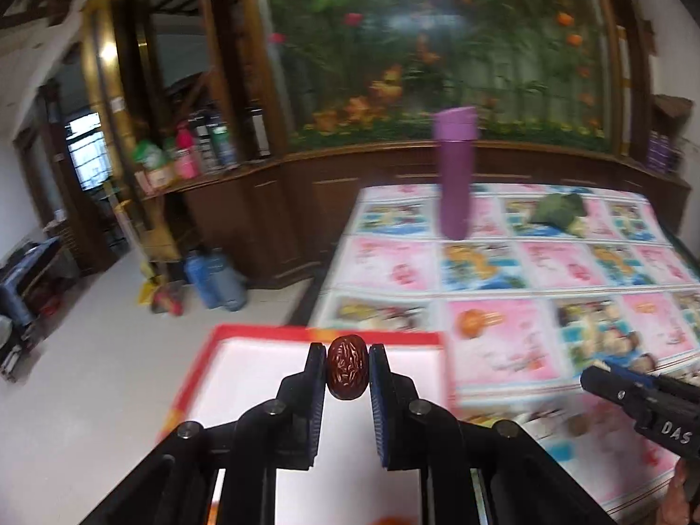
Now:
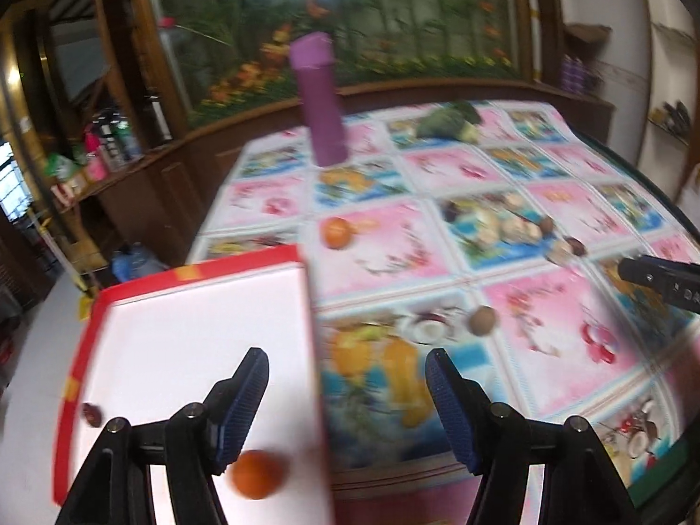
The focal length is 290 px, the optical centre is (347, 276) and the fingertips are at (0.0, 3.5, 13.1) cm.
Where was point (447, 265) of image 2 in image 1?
[557, 370]
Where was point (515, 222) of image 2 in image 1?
[612, 335]
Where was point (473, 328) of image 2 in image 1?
[570, 430]
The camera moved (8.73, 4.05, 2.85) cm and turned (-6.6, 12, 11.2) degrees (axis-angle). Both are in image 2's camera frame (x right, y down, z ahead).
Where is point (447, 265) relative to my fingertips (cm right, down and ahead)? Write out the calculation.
Same point in image 1: (557, 370)
Lens distortion: too large to triangulate
Depth ≈ 26.1 cm
Right of the camera ≈ 9.5 cm
Down from the camera ≈ -1.1 cm
From the fingertips = (right, down, depth) - fingertips = (9.5, -1.1, 26.1) - (0.0, 3.5, 13.1) = (9.5, -4.6, 13.0) cm
Between the fingers? no
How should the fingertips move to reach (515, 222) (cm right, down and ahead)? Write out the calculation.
Same point in image 1: (612, 335)
Lens distortion: too large to triangulate
Depth ≈ 25.4 cm
Right of the camera ≈ 17.1 cm
Down from the camera ≈ -5.5 cm
From the fingertips = (right, down, depth) - fingertips = (17.1, -5.5, 25.4) - (0.0, 3.5, 13.1) = (17.1, -9.0, 12.3) cm
Between the fingers? no
